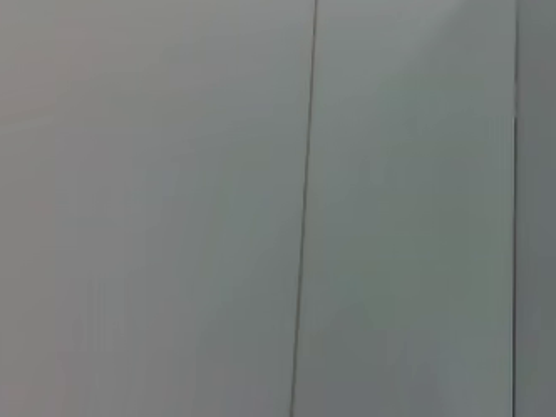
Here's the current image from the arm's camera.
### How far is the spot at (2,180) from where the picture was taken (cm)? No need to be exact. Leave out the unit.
53

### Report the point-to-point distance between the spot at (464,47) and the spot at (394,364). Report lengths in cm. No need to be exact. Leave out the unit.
38

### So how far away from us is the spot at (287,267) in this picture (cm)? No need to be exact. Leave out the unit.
73

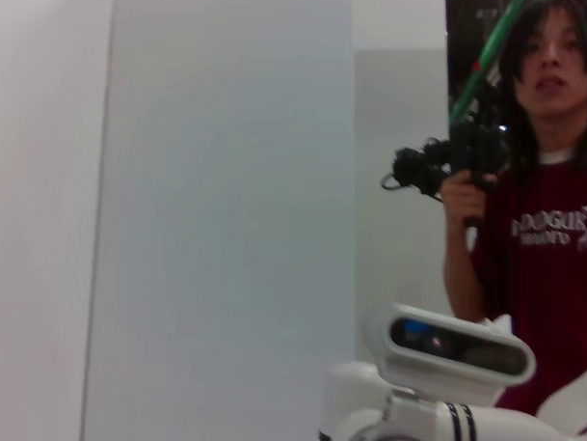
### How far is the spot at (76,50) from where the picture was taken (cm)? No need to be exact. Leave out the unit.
84

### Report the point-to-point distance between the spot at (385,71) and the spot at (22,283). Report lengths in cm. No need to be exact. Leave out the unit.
171

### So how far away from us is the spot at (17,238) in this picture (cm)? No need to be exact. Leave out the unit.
67

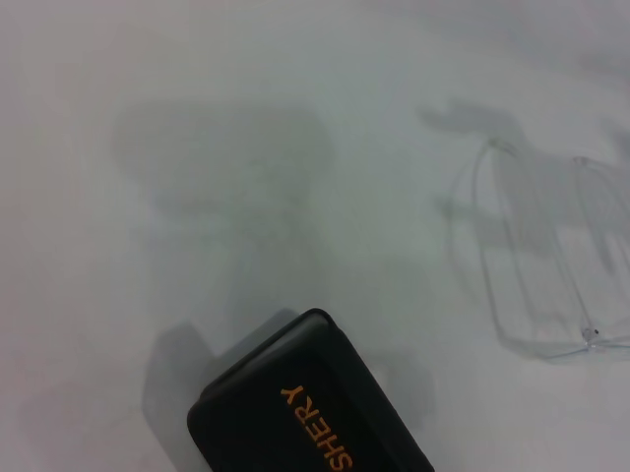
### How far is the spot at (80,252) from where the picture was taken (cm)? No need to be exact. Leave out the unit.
24

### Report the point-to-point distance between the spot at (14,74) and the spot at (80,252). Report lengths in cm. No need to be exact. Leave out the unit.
8

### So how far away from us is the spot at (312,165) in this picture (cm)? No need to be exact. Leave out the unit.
31

